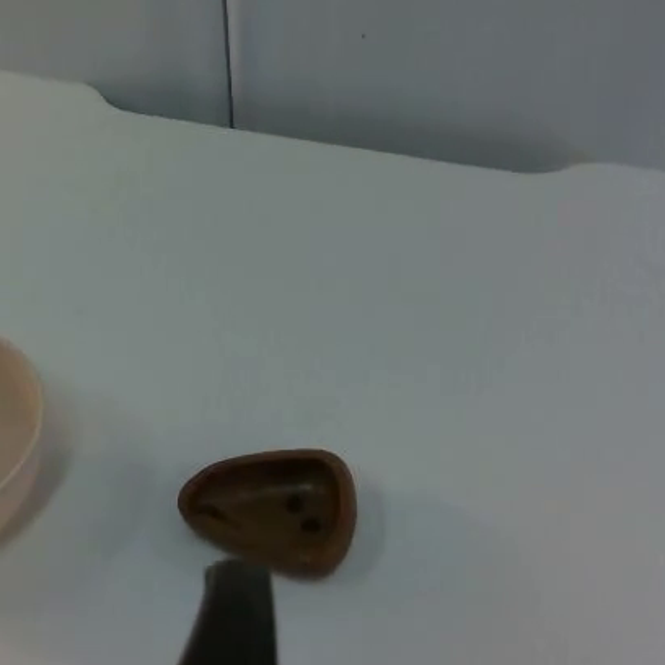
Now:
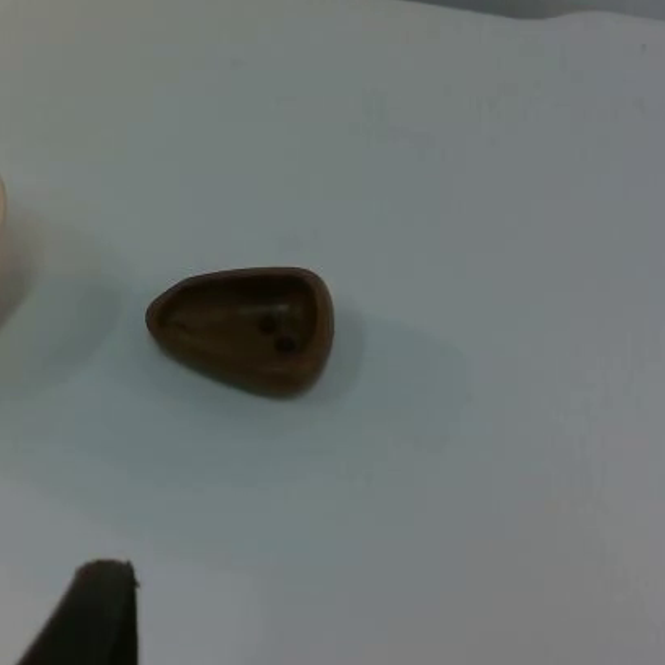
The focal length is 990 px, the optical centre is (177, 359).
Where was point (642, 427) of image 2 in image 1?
[656, 606]
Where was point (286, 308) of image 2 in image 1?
[310, 488]
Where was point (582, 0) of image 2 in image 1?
[582, 152]
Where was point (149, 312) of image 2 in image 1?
[180, 497]
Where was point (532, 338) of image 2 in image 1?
[546, 512]
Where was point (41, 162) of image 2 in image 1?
[74, 336]
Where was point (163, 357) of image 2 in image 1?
[196, 539]
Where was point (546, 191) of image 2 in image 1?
[554, 355]
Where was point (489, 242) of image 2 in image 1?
[502, 410]
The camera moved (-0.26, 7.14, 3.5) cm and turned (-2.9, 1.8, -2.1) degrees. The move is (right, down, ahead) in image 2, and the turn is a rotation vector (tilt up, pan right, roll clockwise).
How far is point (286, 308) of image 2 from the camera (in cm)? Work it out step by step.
In image 1: (310, 488)
Lens distortion: small
With the camera's turn undone = (310, 488) rotated by (2.9, -1.8, 2.1) degrees = (274, 441)
Parallax in y = 441 - 308 = 133 px
Pixels from centre = 441 - 359 = 82 px
Depth = (focal length × move down - pixels from centre × move ahead) / parallax = (990 × 7.14 - 82 × 3.5) / 133 = (7068.6 - 287) / 133 = 6781.6 / 133 = 51.0 cm
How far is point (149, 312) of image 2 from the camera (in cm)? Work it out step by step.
In image 1: (180, 497)
Lens distortion: small
With the camera's turn undone = (180, 497) rotated by (2.9, -1.8, 2.1) degrees = (145, 446)
Parallax in y = 446 - 312 = 134 px
Pixels from centre = 446 - 359 = 87 px
Depth = (focal length × move down - pixels from centre × move ahead) / parallax = (990 × 7.14 - 87 × 3.5) / 134 = (7068.6 - 304.5) / 134 = 6764.1 / 134 = 50.5 cm
